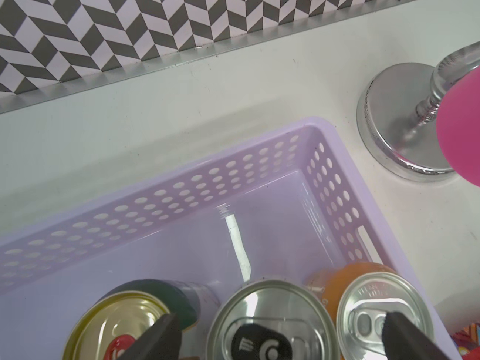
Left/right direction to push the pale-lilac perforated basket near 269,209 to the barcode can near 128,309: left.
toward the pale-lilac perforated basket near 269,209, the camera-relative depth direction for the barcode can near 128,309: farther
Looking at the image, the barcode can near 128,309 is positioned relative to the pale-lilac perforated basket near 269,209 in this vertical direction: down.
